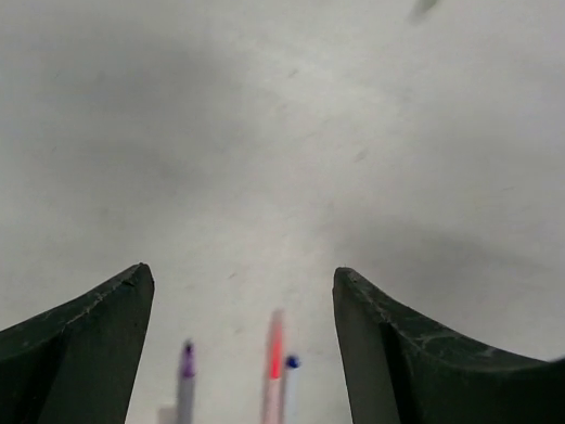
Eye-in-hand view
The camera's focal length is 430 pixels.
Operator: Compute the depth of the spot at pixel (495, 58) in camera coordinates. (Unit: cm) Just the number.
Robot: 27.5
Operator: How far away from the viewer does the spot at pixel (294, 374) sit in cm? Just the number.
Robot: 32.2
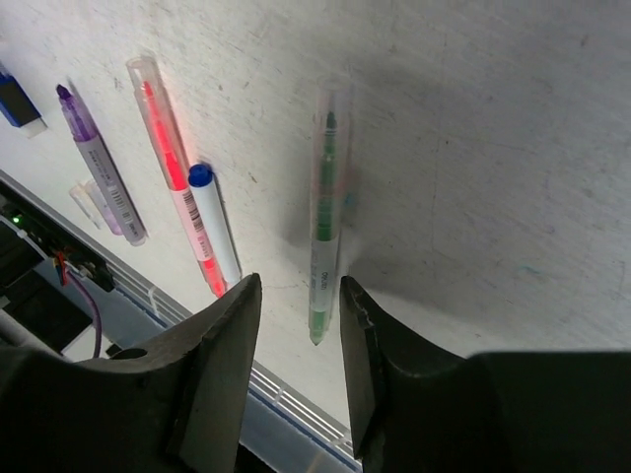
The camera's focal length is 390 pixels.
Operator: Compute the depth of the spot at pixel (212, 43) in camera coordinates. (Unit: cm) Just the number.
Robot: 10.9
Operator: How far away from the viewer does the spot at pixel (298, 321) sit in cm? Just the number.
Robot: 20.8
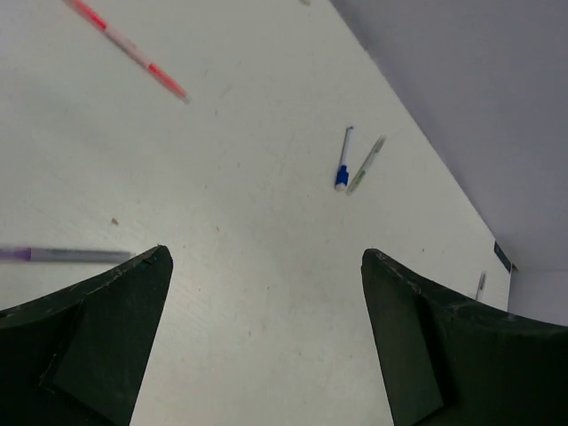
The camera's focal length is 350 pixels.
Operator: Compute the depth of the spot at pixel (453, 351) in camera coordinates. (Unit: cm) Just the number.
Robot: 7.1
Operator: How far away from the viewer does the spot at pixel (343, 34) sit in cm? Just the number.
Robot: 58.5
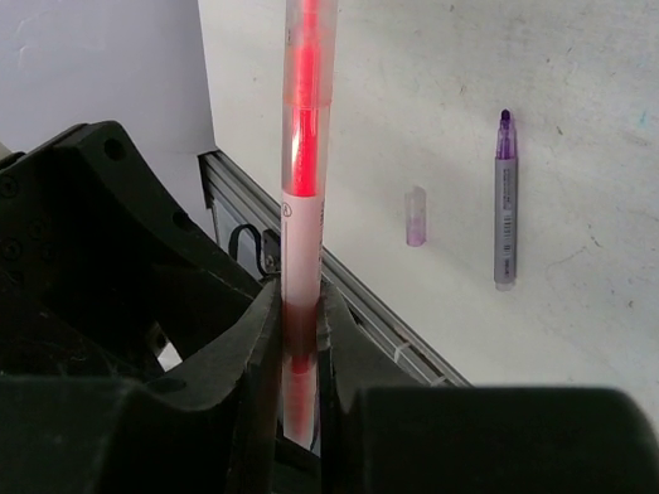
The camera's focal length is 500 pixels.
Operator: Compute the depth of the spot at pixel (78, 153) in camera coordinates. (Unit: cm) Just the number.
Robot: 15.0
Operator: How far away from the viewer does the spot at pixel (567, 350) sit in cm? Just the number.
Robot: 27.9
